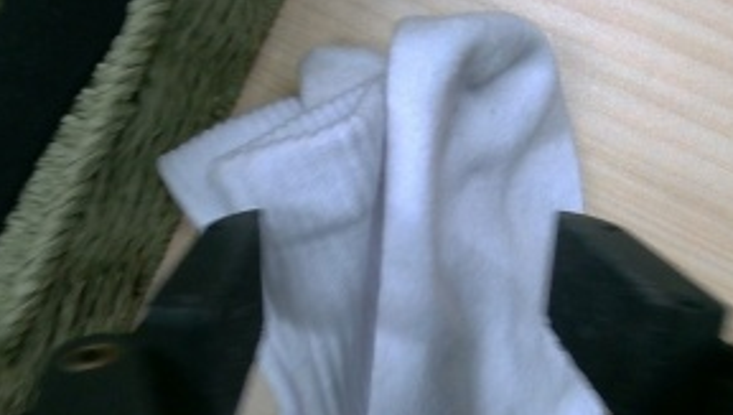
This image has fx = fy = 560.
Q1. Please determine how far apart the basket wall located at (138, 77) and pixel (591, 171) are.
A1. roughly 128 mm

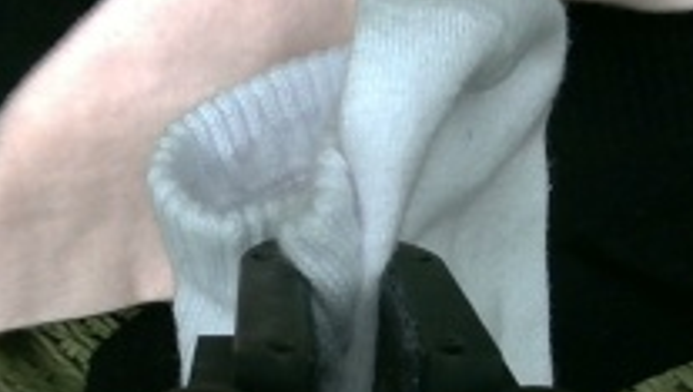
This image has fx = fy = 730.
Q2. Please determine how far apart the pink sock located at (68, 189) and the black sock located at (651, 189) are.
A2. roughly 129 mm

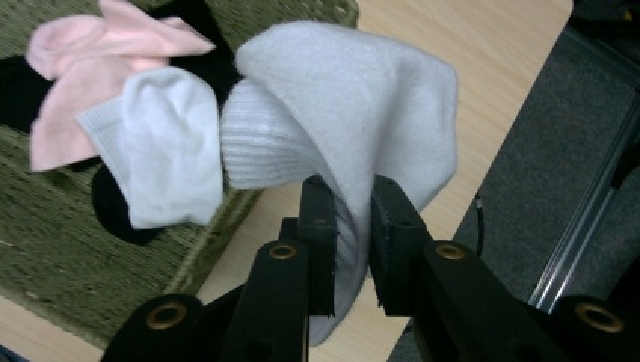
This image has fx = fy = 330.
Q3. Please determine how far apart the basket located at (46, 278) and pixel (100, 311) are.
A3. roughly 42 mm

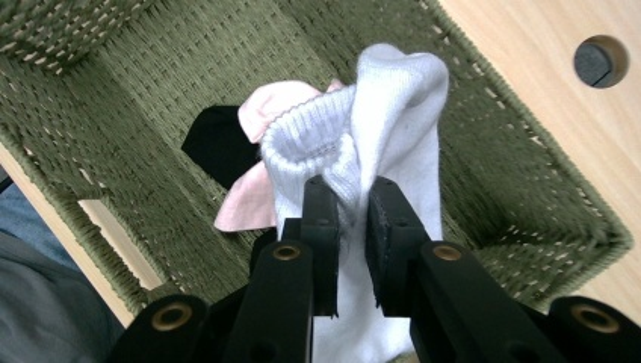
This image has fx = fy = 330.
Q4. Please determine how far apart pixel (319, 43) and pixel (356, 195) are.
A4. roughly 252 mm

